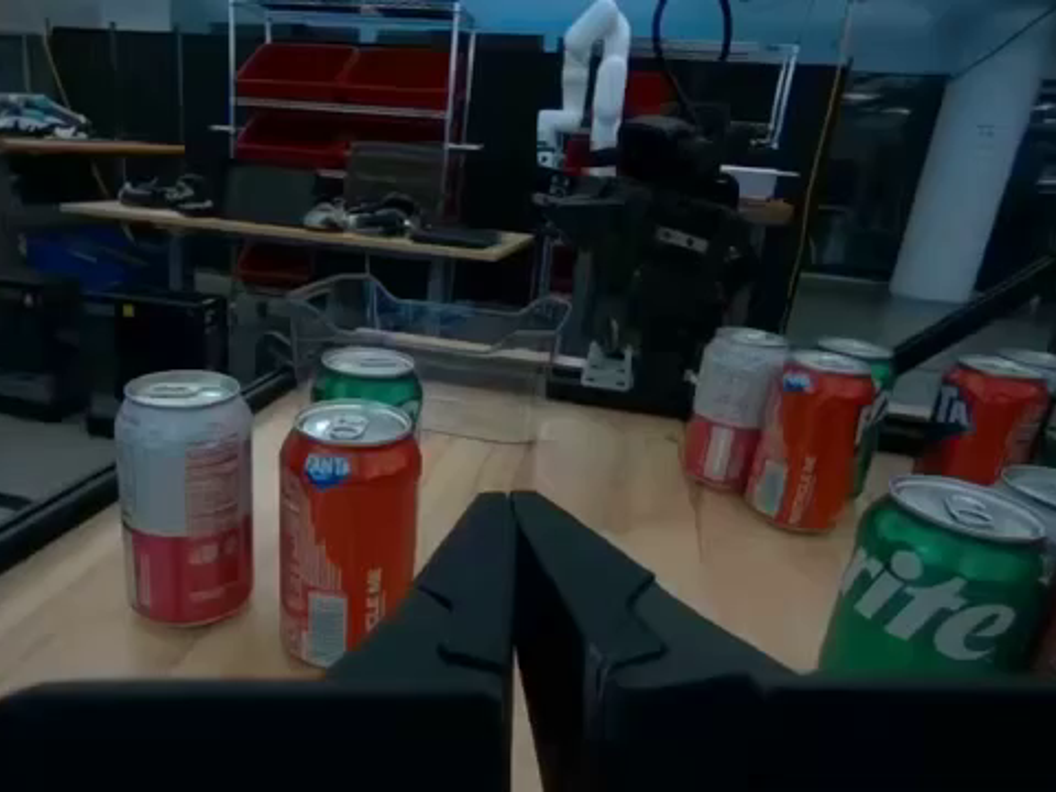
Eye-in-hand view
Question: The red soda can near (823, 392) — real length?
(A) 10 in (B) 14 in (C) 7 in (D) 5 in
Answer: (D)

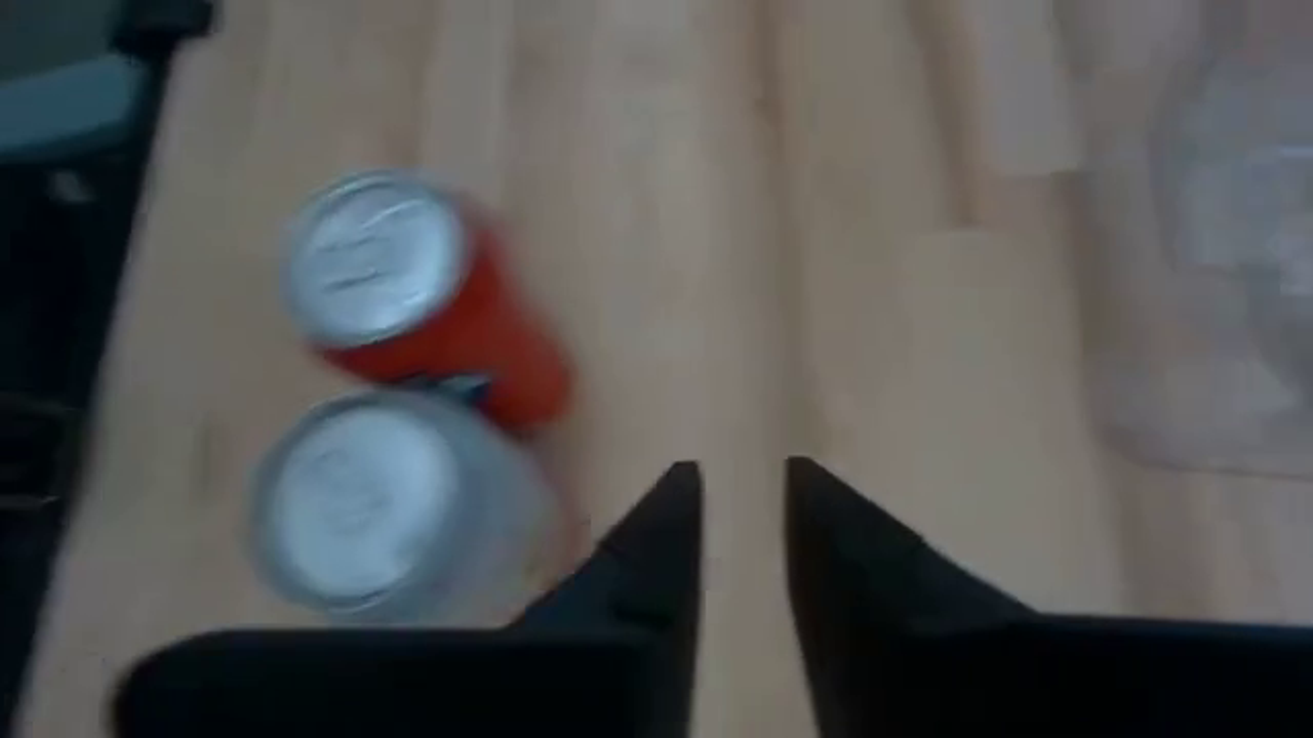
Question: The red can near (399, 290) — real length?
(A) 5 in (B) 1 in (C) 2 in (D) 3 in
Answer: (D)

